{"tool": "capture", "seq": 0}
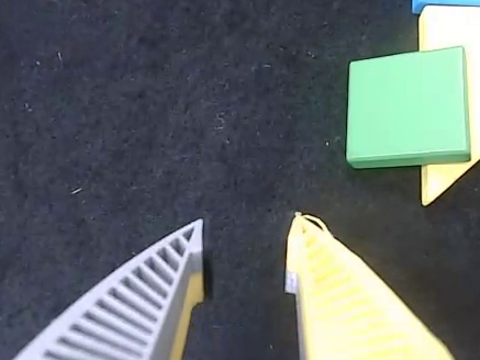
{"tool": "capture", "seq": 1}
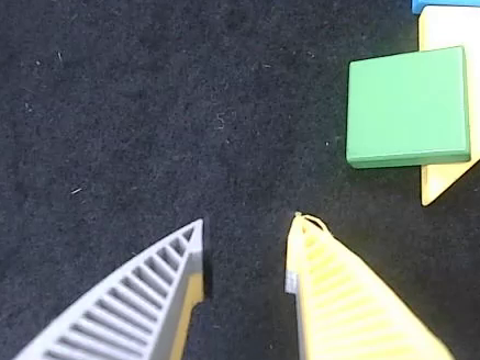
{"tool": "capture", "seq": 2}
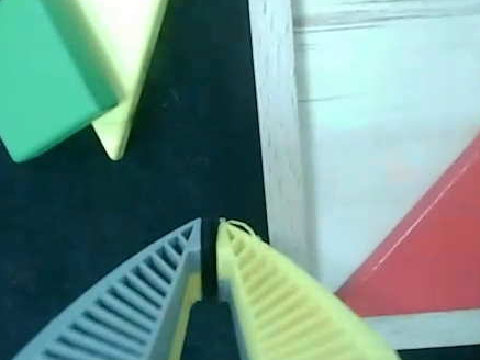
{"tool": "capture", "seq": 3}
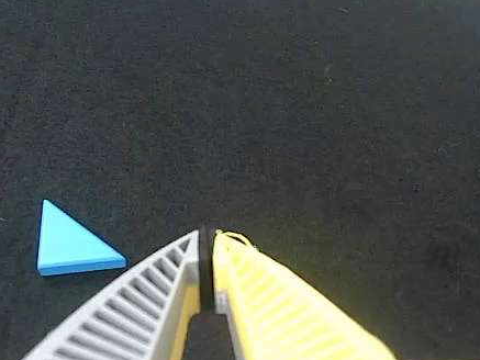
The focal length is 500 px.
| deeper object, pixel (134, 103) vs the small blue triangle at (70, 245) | Pixel (134, 103). |
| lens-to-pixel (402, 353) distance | 19.9 centimeters. |
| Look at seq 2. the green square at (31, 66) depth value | 11.7 centimeters. |
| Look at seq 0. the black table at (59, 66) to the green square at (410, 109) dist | 11.9 centimeters. |
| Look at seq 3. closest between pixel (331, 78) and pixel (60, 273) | Pixel (60, 273). |
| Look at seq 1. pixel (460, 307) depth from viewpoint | 14.7 centimeters. |
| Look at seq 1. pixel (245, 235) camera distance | 15.5 centimeters. |
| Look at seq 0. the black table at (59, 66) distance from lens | 17.5 centimeters. |
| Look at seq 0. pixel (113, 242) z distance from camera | 15.7 centimeters. |
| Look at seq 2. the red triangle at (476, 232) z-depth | 12.8 centimeters. |
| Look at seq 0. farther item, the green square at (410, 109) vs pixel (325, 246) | The green square at (410, 109). |
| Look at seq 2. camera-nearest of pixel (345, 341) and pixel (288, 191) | Pixel (345, 341). |
